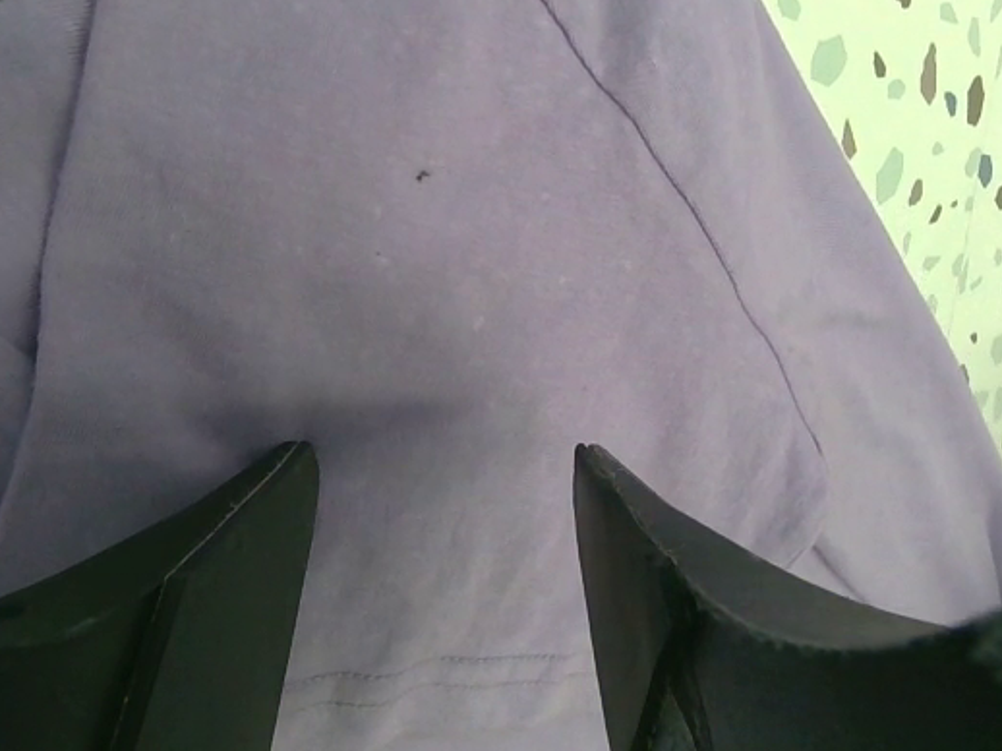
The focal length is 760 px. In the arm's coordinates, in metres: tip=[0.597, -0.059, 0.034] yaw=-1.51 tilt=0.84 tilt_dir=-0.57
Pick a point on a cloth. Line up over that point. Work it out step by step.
Cloth: at (455, 180)
Where the gripper would land: (405, 435)
Gap right in the image ≈ 0.012 m
Gap up in the image ≈ 0.053 m
Image right, in the arm's axes = (cos(yaw), sin(yaw)) = (cos(-1.51), sin(-1.51)) = (0.061, -0.998)
Image up, in the arm's axes = (-sin(yaw), cos(yaw)) = (0.998, 0.061)
Move = gap right × image right + gap up × image up = 0.012 × (0.061, -0.998) + 0.053 × (0.998, 0.061) = (0.054, -0.009) m
New position = tip + move = (0.597, -0.059) + (0.054, -0.009) = (0.651, -0.068) m
Length of the move = √(0.054² + (-0.009)²) = 0.055 m
Lined up already (within 0.02 m)? 0.055 ≥ 0.02, so no
